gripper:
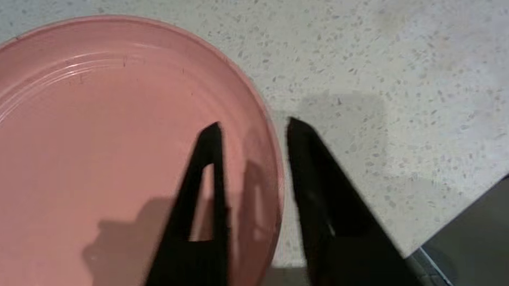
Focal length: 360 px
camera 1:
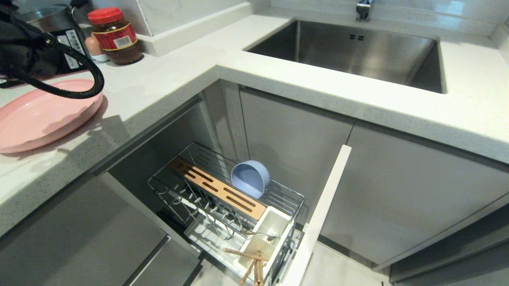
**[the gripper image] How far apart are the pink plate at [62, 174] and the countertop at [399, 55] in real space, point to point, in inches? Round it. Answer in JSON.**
{"answer_in": 9}

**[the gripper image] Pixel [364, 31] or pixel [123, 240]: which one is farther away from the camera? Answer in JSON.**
{"answer": "pixel [364, 31]"}

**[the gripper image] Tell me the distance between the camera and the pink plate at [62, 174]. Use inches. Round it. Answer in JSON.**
{"answer_in": 8}

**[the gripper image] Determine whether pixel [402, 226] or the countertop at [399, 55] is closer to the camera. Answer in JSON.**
{"answer": "pixel [402, 226]"}

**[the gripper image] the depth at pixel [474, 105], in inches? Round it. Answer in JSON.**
{"answer_in": 9}

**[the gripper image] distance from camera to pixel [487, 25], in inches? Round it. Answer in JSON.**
{"answer_in": 10}

